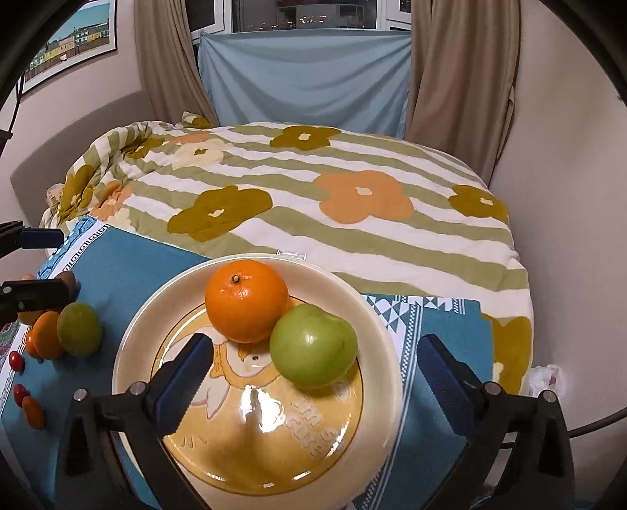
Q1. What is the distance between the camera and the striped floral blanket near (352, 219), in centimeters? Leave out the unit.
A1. 57.7

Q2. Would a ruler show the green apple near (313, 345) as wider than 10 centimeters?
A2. No.

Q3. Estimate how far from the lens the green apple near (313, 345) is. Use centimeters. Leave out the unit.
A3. 12.8

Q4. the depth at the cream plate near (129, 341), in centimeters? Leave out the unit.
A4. 13.9

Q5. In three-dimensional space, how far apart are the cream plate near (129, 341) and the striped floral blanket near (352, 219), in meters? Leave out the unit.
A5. 0.528

